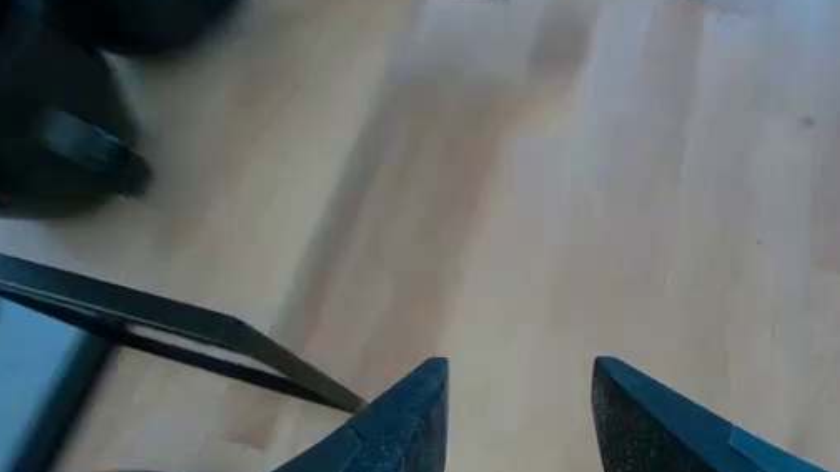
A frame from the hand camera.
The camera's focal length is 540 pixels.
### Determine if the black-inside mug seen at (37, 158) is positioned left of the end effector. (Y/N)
Y

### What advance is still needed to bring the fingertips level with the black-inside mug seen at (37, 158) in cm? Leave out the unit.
12.8

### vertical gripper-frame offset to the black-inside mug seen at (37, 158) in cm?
up 2.9

